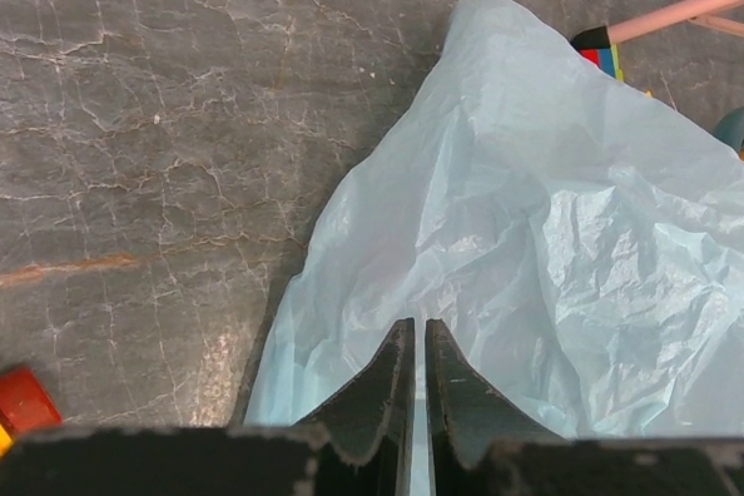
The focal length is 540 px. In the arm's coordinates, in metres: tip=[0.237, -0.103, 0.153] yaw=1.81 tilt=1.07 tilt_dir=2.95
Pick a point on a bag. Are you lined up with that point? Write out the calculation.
Bag: at (589, 251)
Going straight down, the gripper lands at: (241, 312)
Gap right in the picture ≈ 0.091 m
Gap up in the picture ≈ 0.026 m
Picture right, in the arm's axes = (cos(yaw), sin(yaw)) = (cos(1.81), sin(1.81)) = (-0.237, 0.972)
Picture up, in the arm's axes = (-sin(yaw), cos(yaw)) = (-0.972, -0.237)
Move = gap right * picture right + gap up * picture up = 0.091 * (-0.237, 0.972) + 0.026 * (-0.972, -0.237) = (-0.047, 0.082) m
Goal = tip + move = (0.237, -0.103) + (-0.047, 0.082) = (0.190, -0.021) m
Distance to move = sqrt((-0.047)^2 + 0.082^2) = 0.095 m
Lined up (within 0.02 m)? 0.095 >= 0.02, so no
